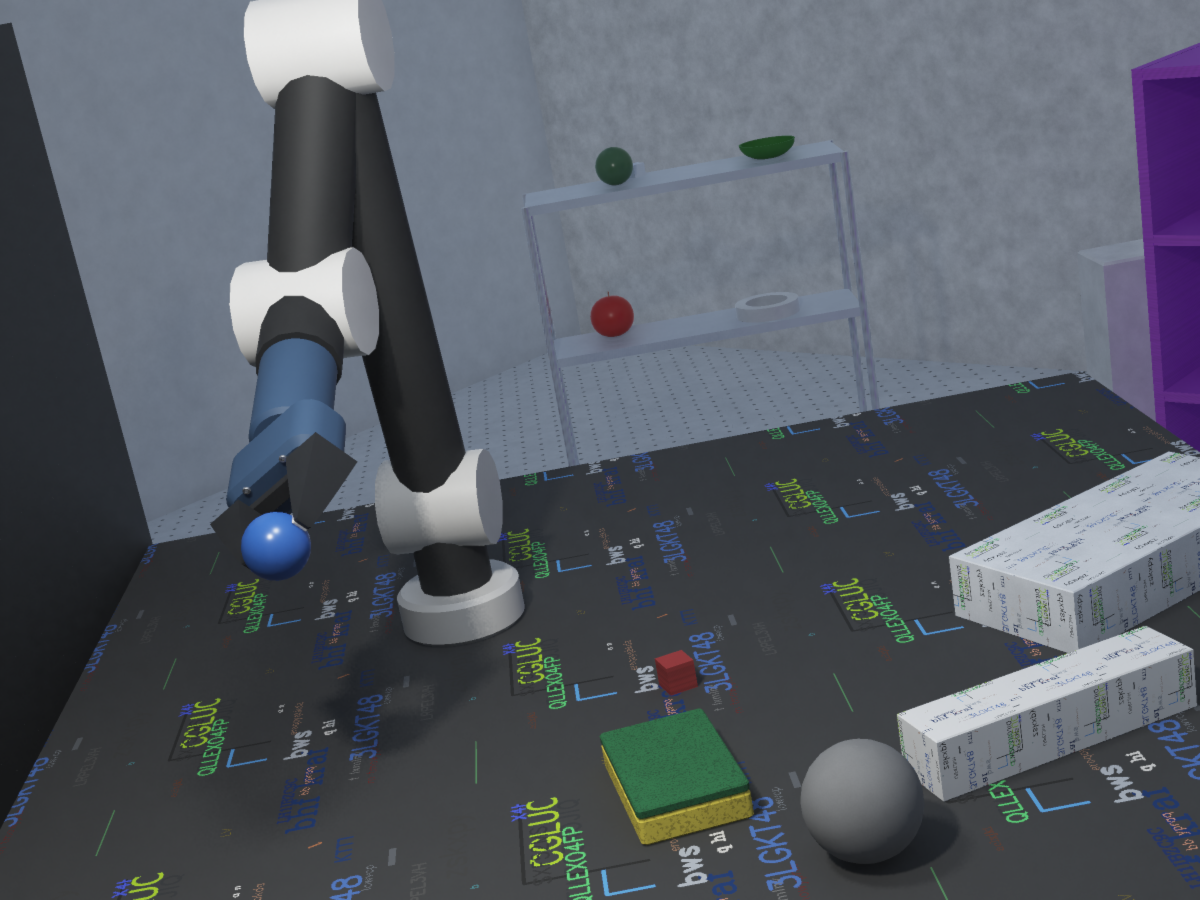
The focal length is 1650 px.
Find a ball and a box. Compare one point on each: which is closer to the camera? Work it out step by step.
Ball: at (862, 801), depth ≈ 87.0 cm
Box: at (1047, 711), depth ≈ 96.2 cm
Comparison: 87.0 < 96.2
Closer: ball
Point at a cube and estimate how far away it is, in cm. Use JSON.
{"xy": [676, 672], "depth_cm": 113.4}
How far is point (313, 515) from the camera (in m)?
0.956
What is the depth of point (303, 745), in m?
1.160
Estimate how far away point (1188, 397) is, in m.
2.047
